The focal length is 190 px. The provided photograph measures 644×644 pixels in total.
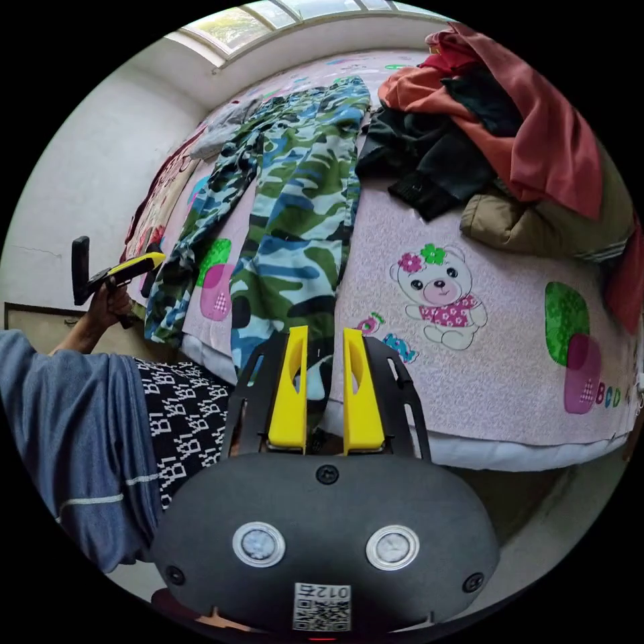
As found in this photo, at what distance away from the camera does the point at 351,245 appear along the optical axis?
35.3cm

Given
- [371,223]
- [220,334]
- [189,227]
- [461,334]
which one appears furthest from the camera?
[189,227]

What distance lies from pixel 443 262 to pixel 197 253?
2.268 feet

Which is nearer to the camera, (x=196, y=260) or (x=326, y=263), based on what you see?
(x=326, y=263)

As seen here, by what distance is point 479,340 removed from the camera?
252 mm

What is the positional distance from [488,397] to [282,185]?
2.169ft

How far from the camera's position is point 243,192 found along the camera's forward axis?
512 millimetres

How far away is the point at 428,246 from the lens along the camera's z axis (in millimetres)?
298

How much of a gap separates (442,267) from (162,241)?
1265 millimetres

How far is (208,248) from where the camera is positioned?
1.746ft

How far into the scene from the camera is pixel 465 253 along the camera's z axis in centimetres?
27.1

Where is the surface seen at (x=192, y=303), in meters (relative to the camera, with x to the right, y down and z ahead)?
(-0.425, -0.080, 0.528)

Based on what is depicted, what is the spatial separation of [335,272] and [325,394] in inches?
8.38

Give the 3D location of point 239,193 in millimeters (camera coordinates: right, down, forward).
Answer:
(-279, -447, 501)

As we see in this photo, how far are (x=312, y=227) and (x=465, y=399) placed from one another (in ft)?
1.39

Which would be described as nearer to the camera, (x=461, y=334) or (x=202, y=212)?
(x=461, y=334)

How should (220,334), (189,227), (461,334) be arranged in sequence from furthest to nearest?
(189,227) → (220,334) → (461,334)

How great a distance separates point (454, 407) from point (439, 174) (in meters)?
0.44

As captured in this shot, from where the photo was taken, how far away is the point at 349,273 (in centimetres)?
34.9

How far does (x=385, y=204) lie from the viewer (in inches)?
13.14

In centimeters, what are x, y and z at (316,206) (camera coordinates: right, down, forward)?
(-1.6, -25.9, 35.6)

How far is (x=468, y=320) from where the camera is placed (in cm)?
26.3

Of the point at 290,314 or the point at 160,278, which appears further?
the point at 160,278
